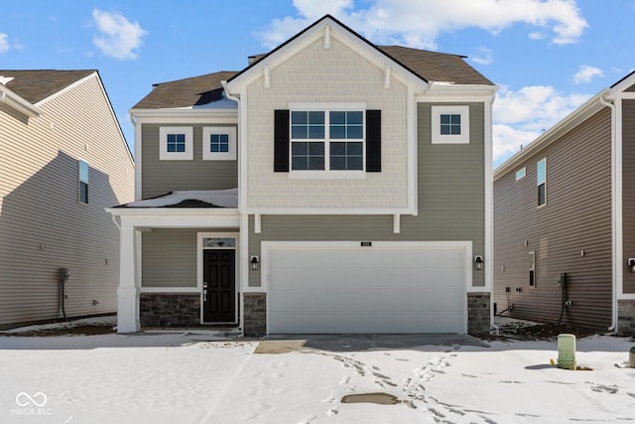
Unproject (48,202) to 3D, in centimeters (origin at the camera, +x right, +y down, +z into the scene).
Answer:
(-744, -27, 1878)

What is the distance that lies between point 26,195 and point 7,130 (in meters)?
1.88

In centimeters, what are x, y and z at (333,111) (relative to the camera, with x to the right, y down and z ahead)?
(36, -218, 1477)

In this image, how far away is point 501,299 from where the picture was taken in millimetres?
24094

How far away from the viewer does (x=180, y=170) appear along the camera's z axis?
17.2m

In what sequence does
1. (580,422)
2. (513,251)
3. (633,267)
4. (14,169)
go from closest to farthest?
(580,422), (633,267), (14,169), (513,251)

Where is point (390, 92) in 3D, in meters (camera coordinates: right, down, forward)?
(1.59, -2.60, 14.85)

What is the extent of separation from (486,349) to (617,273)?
3.93 meters

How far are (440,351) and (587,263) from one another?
19.5 ft

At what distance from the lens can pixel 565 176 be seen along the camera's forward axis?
57.9 ft

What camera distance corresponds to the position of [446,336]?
47.3 ft

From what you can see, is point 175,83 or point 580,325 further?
point 175,83

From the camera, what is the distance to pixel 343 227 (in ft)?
49.2

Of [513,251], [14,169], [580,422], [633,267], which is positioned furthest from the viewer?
[513,251]

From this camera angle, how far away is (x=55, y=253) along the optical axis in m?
19.2

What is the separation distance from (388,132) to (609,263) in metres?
5.59

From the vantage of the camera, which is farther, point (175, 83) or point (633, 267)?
point (175, 83)

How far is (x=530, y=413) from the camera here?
289 inches

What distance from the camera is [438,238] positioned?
1504 cm

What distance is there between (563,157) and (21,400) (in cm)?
1446

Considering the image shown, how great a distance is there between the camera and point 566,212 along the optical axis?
17.6 m

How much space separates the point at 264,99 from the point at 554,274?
9397mm

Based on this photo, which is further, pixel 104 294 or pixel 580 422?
pixel 104 294
